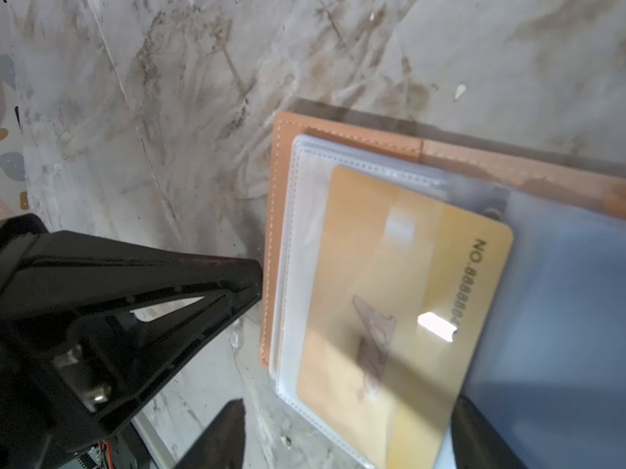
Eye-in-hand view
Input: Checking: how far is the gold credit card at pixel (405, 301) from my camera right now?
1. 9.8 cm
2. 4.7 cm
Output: 1
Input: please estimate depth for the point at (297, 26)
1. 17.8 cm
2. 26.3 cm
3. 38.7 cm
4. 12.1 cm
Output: 4
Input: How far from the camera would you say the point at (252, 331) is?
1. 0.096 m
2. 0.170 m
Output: 2
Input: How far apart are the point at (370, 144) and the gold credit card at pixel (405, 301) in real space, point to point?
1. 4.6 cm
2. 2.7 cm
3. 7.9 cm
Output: 1
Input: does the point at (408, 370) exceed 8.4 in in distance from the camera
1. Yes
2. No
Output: 2
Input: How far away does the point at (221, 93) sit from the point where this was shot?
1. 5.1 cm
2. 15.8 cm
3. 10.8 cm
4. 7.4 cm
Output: 2
